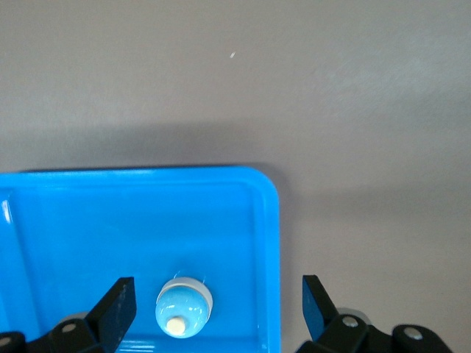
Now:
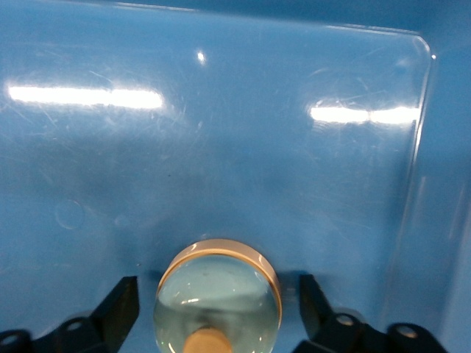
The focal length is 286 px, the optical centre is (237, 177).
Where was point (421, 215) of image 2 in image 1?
[259, 260]
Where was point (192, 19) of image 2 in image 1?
[149, 189]
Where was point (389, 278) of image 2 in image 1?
[257, 285]
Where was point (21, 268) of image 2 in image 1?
[96, 300]
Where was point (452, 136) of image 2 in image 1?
[260, 231]
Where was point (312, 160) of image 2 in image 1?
[212, 241]
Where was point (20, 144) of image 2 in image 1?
[86, 248]
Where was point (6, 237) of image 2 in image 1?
[87, 288]
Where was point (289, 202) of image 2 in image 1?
[207, 259]
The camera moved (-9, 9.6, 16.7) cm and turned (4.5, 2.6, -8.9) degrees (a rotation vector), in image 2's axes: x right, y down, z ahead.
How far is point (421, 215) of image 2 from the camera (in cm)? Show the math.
Same point in image 1: (259, 260)
Lens distortion: small
Without the rotation = (259, 260) rotated by (-4.5, -2.6, 8.9) degrees = (231, 286)
Disparity in x = 231 - 421 = -190 px
Pixels from centre = 231 - 237 = -6 px
Depth = (focal length * move right - pixels from centre * move ahead) / disparity = (286 * (-9) - (-6) * 16.7) / (-190) = (-2574 - (-100.2)) / (-190) = -2473.8 / (-190) = 13.0 cm
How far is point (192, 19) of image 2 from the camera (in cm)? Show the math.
Same point in image 1: (149, 189)
Lens distortion: small
Without the rotation = (149, 189) rotated by (-4.5, -2.6, 8.9) degrees = (132, 197)
Disparity in y = 197 - 19 = 178 px
Pixels from centre = 197 - 177 = 20 px
Depth = (focal length * move down - pixels from centre * move ahead) / disparity = (286 * 9.6 - 20 * 16.7) / 178 = (2745.6 - 334) / 178 = 2411.6 / 178 = 13.5 cm
